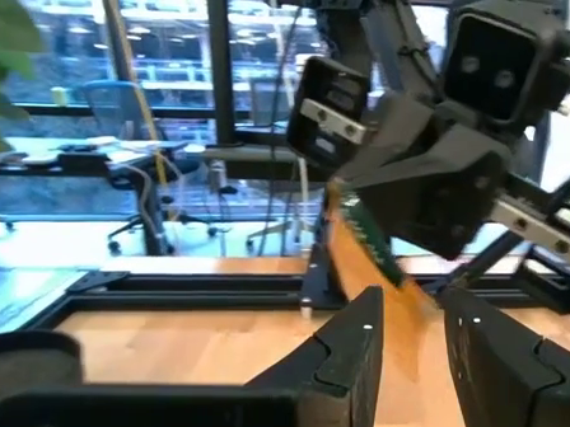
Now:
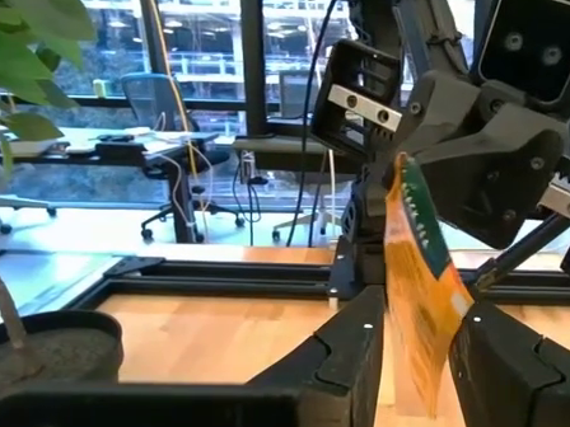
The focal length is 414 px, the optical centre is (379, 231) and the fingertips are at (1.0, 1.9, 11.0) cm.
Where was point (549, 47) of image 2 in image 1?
[501, 70]
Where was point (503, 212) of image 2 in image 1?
[451, 228]
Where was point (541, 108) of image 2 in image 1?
[495, 126]
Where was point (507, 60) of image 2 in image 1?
[463, 81]
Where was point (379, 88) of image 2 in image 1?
[348, 102]
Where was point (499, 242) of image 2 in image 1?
[450, 254]
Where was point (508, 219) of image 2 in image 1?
[456, 234]
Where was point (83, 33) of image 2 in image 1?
[32, 45]
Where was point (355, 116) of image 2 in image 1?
[325, 129]
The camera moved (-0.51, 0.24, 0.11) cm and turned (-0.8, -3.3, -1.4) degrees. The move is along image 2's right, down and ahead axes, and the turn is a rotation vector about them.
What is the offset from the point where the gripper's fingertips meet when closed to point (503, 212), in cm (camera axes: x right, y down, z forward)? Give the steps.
Match in image 1: (451, 228)
Lens distortion: too large to triangulate
Depth by eye ~ 17.6 cm
Right of the camera = (x - centre x) * depth / focal length = (503 - 379) * 17.6 / 414 = 5.3 cm
Down from the camera = (y - centre y) * depth / focal length = (212 - 231) * 17.6 / 414 = -0.8 cm
From the fingertips = (right, down, depth) - fingertips = (5.3, -0.8, 17.6) - (1.0, 1.9, 11.0) = (4.3, -2.7, 6.6) cm
Between the fingers? no
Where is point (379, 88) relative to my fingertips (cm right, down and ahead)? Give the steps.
Match in image 1: (348, 102)
Lens distortion: small
Without the rotation = (348, 102) rotated by (0.8, 3.3, 1.4) degrees = (375, 96)
Shift in y = 96 - 88 = 8 px, too small to triangulate
Depth by eye ~ 22.1 cm
Right of the camera = (x - centre x) * depth / focal length = (379 - 379) * 22.1 / 414 = 0.0 cm
Down from the camera = (y - centre y) * depth / focal length = (88 - 231) * 22.1 / 414 = -7.6 cm
From the fingertips = (right, down, depth) - fingertips = (0.0, -7.6, 22.1) - (1.0, 1.9, 11.0) = (-1.0, -9.5, 11.1) cm
Between the fingers? no
